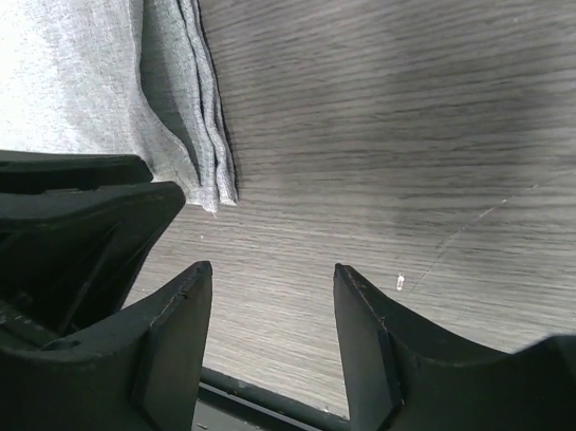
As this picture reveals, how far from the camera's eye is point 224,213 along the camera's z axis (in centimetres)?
20.9

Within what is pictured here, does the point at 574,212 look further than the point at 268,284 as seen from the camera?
No

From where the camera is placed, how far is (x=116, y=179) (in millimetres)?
185

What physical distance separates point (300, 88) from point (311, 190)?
0.042 metres

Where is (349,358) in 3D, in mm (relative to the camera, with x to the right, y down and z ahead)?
(17, 40, 116)

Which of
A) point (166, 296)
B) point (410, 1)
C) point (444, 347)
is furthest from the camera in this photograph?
point (410, 1)

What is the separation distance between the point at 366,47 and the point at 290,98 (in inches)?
1.41

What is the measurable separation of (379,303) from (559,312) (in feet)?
0.260

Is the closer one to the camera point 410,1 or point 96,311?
point 410,1

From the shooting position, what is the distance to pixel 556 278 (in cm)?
13.5

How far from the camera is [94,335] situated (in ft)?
0.257

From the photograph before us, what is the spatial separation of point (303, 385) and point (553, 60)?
0.195 m

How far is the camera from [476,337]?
0.161 metres

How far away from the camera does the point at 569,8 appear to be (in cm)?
10.6

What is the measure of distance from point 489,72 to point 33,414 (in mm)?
132

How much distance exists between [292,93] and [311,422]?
0.199 metres

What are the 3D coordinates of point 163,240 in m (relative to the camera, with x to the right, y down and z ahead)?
(-0.076, 0.015, 0.250)

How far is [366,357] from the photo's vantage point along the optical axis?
0.308 ft

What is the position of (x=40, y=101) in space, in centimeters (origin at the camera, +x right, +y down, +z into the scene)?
(-15.4, -7.1, 25.3)

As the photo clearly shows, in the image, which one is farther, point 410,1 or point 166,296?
point 410,1

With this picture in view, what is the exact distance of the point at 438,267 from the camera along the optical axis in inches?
6.19

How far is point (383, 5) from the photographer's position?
0.423 ft

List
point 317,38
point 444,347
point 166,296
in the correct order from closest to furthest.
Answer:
point 444,347 → point 166,296 → point 317,38
